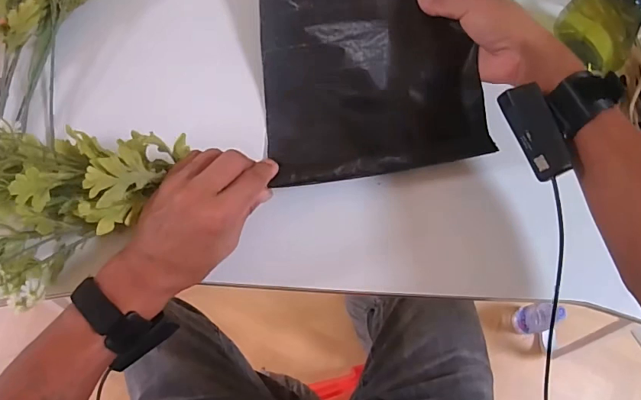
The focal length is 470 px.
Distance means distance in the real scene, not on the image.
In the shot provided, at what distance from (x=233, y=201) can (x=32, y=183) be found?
16.1 cm

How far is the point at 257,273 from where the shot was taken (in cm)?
36.3

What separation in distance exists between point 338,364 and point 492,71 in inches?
33.56

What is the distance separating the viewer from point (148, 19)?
0.48 meters

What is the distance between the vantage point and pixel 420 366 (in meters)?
0.52

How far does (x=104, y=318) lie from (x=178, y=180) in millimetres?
115

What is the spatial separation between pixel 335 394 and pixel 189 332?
0.42 m

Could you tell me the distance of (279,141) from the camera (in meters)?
0.43

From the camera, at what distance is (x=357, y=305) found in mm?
1059

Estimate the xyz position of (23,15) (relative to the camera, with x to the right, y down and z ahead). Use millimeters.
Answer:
(-323, -218, 420)

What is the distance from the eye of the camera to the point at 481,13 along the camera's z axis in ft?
1.12

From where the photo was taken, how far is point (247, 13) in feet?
1.57

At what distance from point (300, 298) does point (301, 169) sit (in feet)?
2.50

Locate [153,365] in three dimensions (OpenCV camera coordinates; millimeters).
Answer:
(-205, 201, 527)

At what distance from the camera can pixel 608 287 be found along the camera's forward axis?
0.40 meters

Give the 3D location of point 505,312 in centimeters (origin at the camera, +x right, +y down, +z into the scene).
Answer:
(45.7, 26.6, 107.0)

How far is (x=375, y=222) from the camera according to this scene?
400 millimetres
